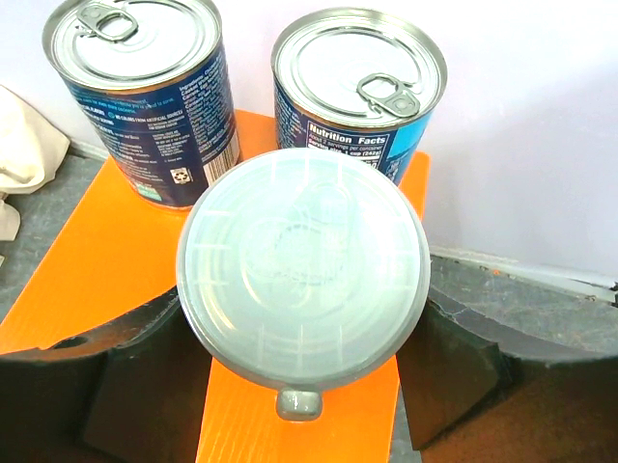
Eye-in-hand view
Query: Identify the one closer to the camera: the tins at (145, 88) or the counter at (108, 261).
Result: tins
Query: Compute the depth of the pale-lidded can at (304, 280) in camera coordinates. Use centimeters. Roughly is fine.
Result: 9
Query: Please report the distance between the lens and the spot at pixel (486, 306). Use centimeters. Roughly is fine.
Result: 61
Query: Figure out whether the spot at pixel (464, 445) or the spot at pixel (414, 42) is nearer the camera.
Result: spot at pixel (464, 445)
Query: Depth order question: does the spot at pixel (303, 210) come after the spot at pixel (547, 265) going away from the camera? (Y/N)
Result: N
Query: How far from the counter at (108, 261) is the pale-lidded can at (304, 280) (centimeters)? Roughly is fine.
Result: 20
